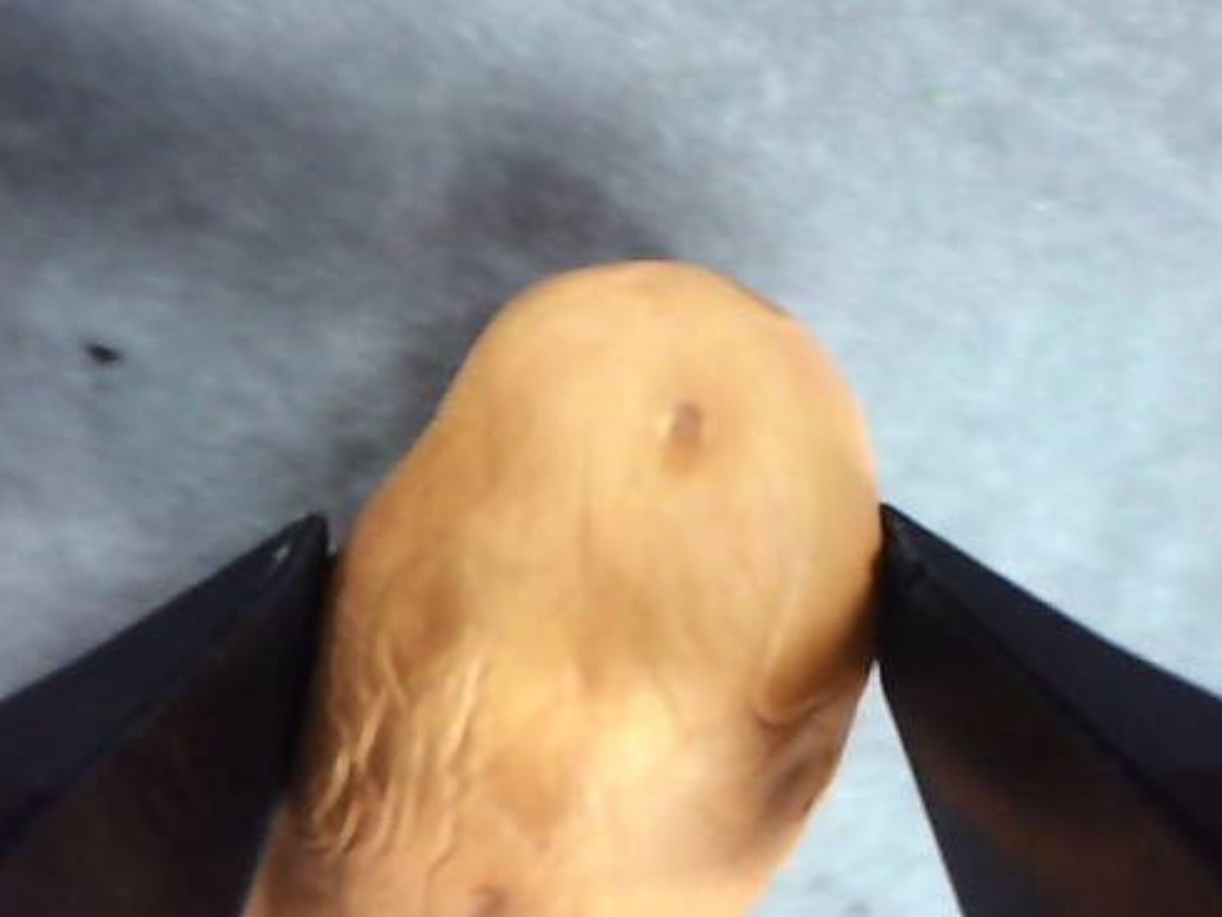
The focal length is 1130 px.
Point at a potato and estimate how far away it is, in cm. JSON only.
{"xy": [596, 655], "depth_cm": 9.7}
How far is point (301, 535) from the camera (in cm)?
12.1
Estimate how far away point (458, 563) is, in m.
0.102
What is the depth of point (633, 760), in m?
0.094
